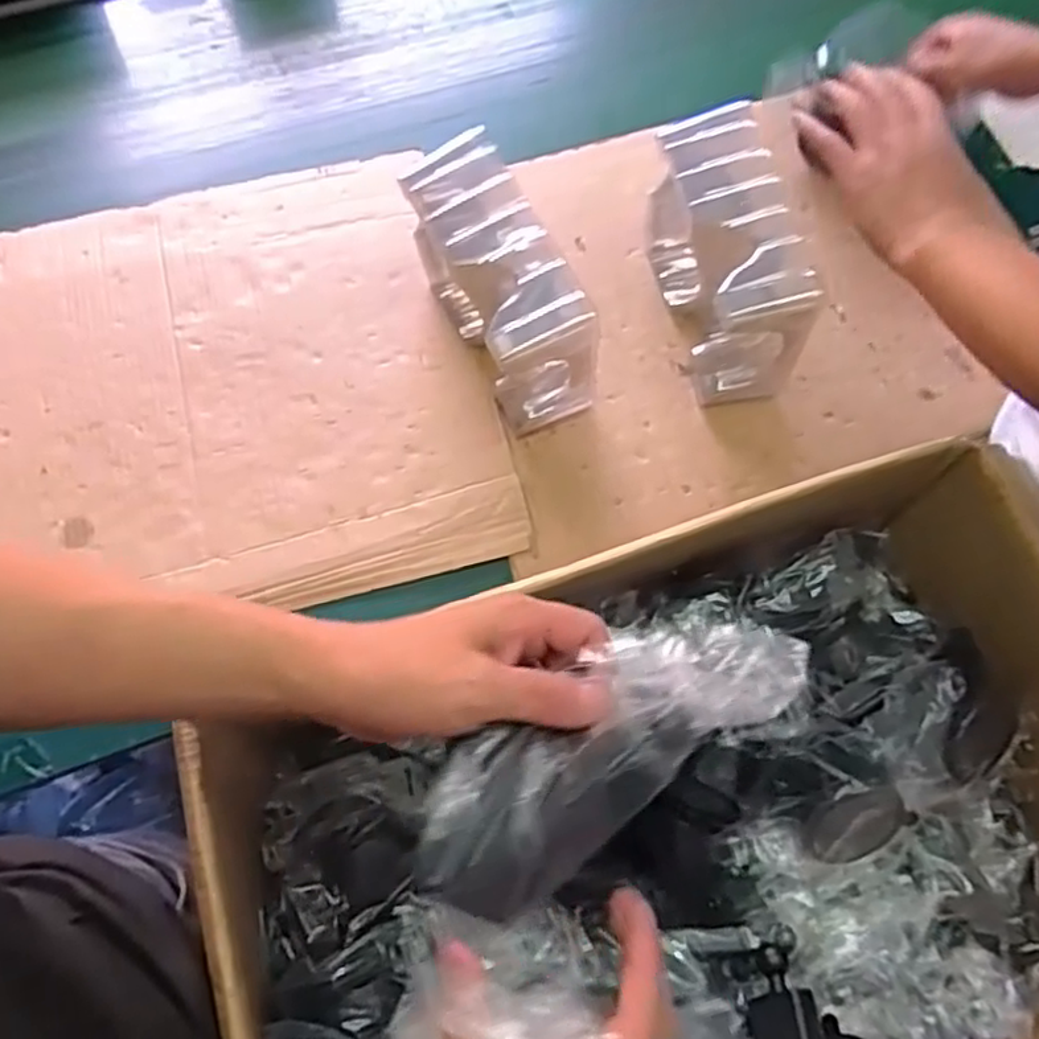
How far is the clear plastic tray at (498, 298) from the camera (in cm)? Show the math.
Edge pixels: (430, 152), (579, 412)
Actual size ≈ 22.3 cm
Apparent size = √((579 − 430)² + (412 − 152)²) = 300 px
Focal length ≈ 820 px
Distance from the camera = focal length × actual size ÷ apparent size = 820 × 22.3 ÷ 300 = 61.0 cm
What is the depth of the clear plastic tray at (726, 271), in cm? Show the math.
Edge pixels: (685, 119), (776, 393)
Actual size ≈ 21.9 cm
Apparent size = √((776 − 685)² + (393 − 119)²) = 289 px
Distance from the camera = focal length × actual size ÷ apparent size = 820 × 21.9 ÷ 289 = 62.1 cm
